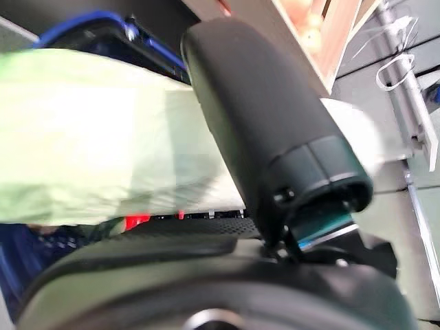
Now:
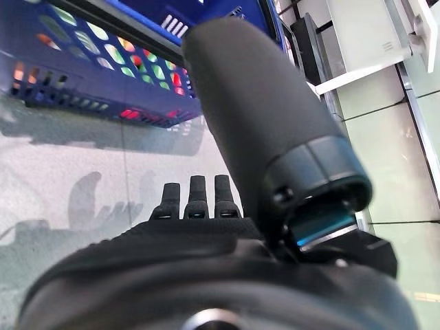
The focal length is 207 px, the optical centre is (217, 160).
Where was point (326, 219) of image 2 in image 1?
on the gripper
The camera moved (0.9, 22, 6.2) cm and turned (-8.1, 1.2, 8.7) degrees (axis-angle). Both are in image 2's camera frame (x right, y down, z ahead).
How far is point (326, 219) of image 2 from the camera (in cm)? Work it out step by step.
Same point in image 1: it moves with the camera, so can't triangulate
Depth ~ 5.2 cm
